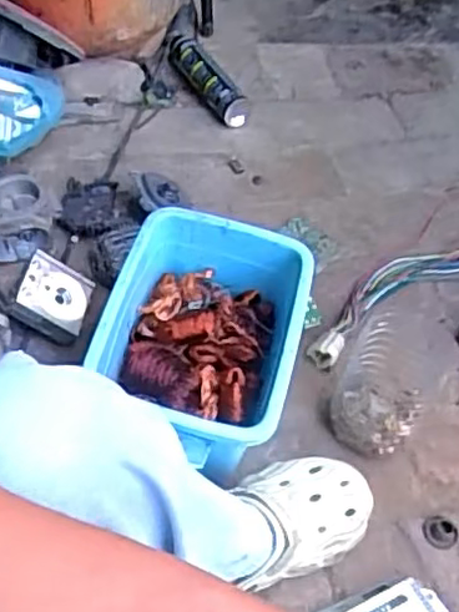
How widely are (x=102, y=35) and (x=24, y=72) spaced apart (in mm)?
155

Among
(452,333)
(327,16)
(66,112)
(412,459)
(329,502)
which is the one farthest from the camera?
(327,16)

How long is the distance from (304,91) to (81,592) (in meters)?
1.11

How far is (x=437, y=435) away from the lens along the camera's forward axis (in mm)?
910

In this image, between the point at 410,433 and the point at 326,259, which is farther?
the point at 326,259

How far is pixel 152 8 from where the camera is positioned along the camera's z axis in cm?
114.3

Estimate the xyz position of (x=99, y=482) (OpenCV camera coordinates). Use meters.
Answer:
(-0.063, 0.084, 0.360)

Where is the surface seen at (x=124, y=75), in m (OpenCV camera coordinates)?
(-0.172, -0.376, 1.212)

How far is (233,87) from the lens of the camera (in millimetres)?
1183

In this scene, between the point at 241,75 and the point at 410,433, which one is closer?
the point at 410,433

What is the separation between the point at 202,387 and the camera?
2.632 ft

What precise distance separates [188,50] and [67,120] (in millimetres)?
252

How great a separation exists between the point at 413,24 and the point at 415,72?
12.1 cm

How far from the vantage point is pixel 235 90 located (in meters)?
1.18

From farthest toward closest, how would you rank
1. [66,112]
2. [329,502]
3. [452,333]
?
[66,112] → [452,333] → [329,502]

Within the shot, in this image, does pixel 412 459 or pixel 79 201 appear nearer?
pixel 412 459

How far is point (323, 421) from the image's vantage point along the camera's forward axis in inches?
36.40

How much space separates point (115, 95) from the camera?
1.19 metres

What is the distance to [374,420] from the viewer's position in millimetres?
852

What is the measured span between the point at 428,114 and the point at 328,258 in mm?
361

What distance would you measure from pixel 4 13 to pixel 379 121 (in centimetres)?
60.2

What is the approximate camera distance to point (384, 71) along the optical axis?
1.30 metres

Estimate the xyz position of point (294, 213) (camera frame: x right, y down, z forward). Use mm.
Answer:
(91, -133, 1097)
